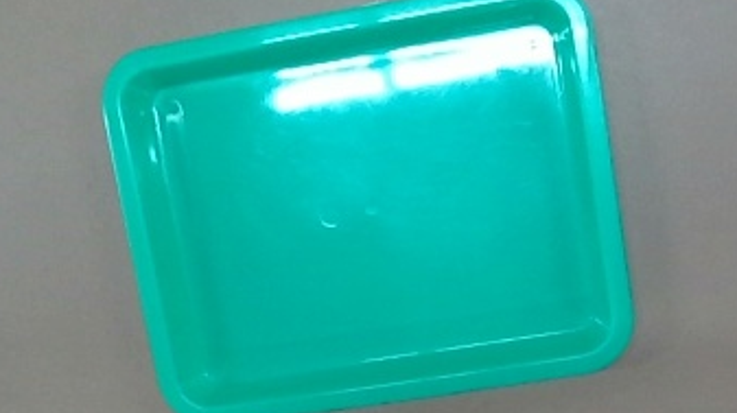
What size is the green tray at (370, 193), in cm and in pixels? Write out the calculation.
Physical size ~ 33.1 cm
Opposite edges: (131, 242), (610, 167)
Size in the image = sqrt((610 - 131)**2 + (242 - 167)**2) = 485 px
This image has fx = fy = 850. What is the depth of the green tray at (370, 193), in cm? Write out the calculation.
Depth = focal length * physical size / size in the image = 850 * 33.1 / 485 = 58.0 cm
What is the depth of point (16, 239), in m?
0.618
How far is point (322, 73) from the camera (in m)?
0.587
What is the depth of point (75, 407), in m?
0.631
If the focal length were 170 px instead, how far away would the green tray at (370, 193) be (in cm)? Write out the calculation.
Depth = focal length * physical size / size in the image = 170 * 33.1 / 485 = 11.6 cm
